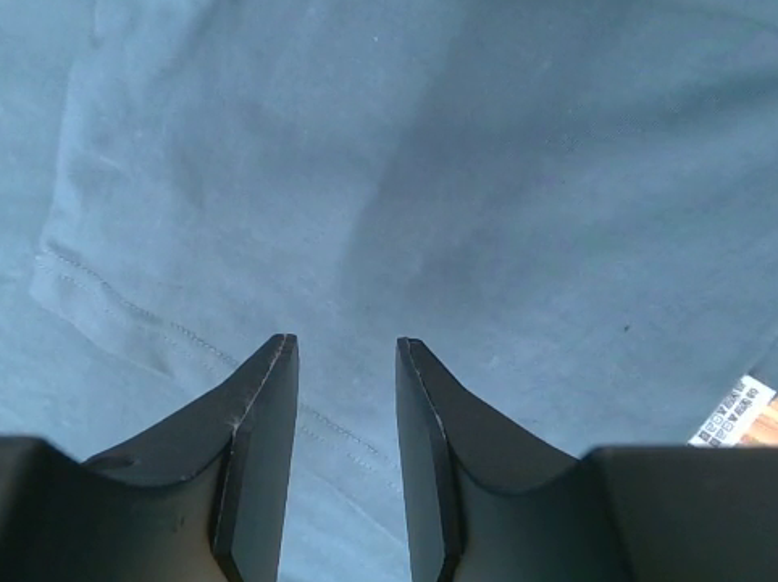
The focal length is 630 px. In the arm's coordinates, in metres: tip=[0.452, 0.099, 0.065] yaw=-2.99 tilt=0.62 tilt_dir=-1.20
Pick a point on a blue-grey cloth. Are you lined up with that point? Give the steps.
Blue-grey cloth: at (543, 131)
Where the gripper would land, going straight down: (368, 293)
Error right in the picture ≈ 0.048 m
Error up in the picture ≈ 0.049 m
Picture right, in the arm's axes = (cos(yaw), sin(yaw)) = (cos(-2.99), sin(-2.99)) = (-0.989, -0.151)
Picture up, in the arm's axes = (-sin(yaw), cos(yaw)) = (0.151, -0.989)
Move = error right · picture right + error up · picture up = 0.048 · (-0.989, -0.151) + 0.049 · (0.151, -0.989) = (-0.040, -0.056) m
New position = tip + move = (0.452, 0.099) + (-0.040, -0.056) = (0.412, 0.043) m
Length of the move = √((-0.040)² + (-0.056)²) = 0.069 m
Lined up (within 0.02 m)? 0.069 ≥ 0.02, so no
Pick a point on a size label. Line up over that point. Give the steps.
Size label: at (730, 421)
Where the gripper would land, going straight down: (368, 293)
Error right in the picture ≈ 0.111 m
Error up in the picture ≈ -0.035 m
Picture right, in the arm's axes = (cos(yaw), sin(yaw)) = (cos(-2.99), sin(-2.99)) = (-0.989, -0.151)
Picture up, in the arm's axes = (-sin(yaw), cos(yaw)) = (0.151, -0.989)
Move = error right · picture right + error up · picture up = 0.111 · (-0.989, -0.151) + (-0.035) · (0.151, -0.989) = (-0.115, 0.018) m
New position = tip + move = (0.452, 0.099) + (-0.115, 0.018) = (0.337, 0.117) m
Length of the move = √((-0.115)² + 0.018²) = 0.116 m
Lined up before the move (within 0.02 m)? 0.116 ≥ 0.02, so no
